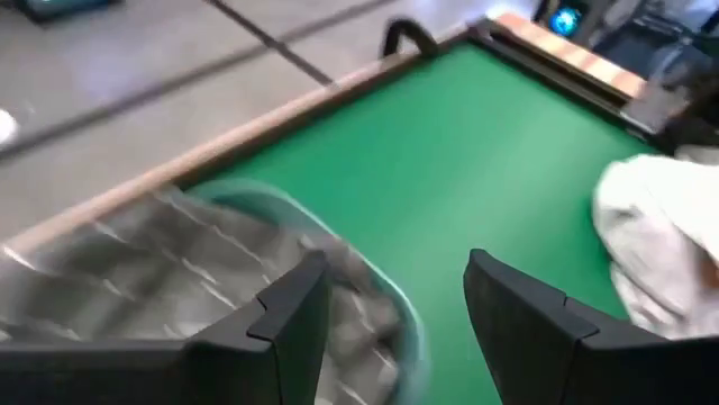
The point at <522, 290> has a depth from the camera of 0.08 m.
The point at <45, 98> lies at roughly 1.67 m from the camera.
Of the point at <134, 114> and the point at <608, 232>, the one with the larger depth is the point at <134, 114>.
